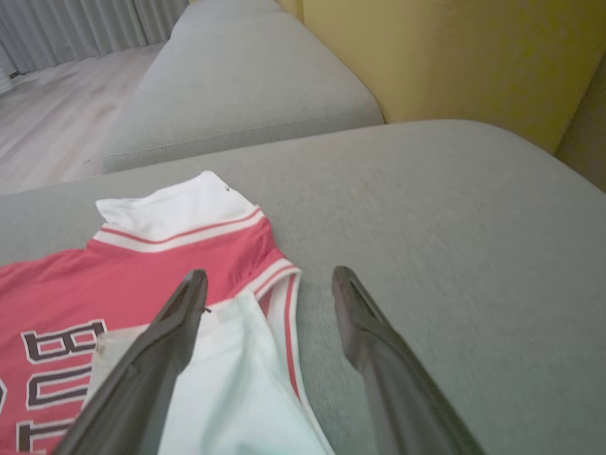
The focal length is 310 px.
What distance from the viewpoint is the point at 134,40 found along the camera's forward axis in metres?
3.07

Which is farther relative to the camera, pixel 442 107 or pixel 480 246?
pixel 442 107

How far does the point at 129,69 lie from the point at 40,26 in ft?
4.76

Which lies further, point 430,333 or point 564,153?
point 564,153

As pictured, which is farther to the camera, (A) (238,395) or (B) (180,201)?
(B) (180,201)

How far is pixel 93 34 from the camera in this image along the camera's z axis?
2.97m

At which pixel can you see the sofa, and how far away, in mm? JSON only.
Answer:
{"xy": [492, 253], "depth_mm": 251}

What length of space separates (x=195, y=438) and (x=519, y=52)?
2.035 feet

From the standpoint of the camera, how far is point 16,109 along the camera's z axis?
2029 millimetres

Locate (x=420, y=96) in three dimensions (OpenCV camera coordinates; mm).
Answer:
(189, -213, 549)

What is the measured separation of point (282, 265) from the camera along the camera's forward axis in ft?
0.74

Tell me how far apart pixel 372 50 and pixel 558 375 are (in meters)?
0.64

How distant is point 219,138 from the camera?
21.51 inches

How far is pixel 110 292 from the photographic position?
0.22m

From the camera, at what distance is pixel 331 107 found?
0.58 meters

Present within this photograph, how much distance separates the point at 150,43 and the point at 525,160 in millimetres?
3766

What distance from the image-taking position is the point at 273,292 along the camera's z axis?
220 millimetres

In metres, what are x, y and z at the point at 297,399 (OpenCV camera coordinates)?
(-0.003, 0.092, 0.160)
